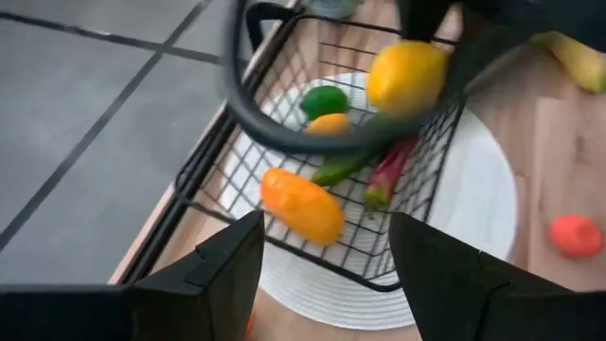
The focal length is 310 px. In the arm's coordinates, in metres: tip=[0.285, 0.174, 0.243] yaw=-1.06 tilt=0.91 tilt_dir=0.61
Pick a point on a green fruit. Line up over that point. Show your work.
Green fruit: pixel (325, 100)
Going straight down, the gripper lands at: (346, 316)
Gap right in the picture ≈ -0.009 m
Gap up in the picture ≈ 0.265 m
Picture right, in the arm's axes = (cos(yaw), sin(yaw)) = (cos(-1.06), sin(-1.06)) = (0.489, -0.872)
Picture up, in the arm's axes = (-sin(yaw), cos(yaw)) = (0.872, 0.489)
Move = gap right × picture right + gap up × picture up = -0.009 × (0.489, -0.872) + 0.265 × (0.872, 0.489) = (0.227, 0.137) m
New position = tip + move = (0.285, 0.174) + (0.227, 0.137) = (0.512, 0.311) m
Distance to move = √(0.227² + 0.137²) = 0.265 m
Already lined up (within 0.02 m)? 0.265 ≥ 0.02, so no
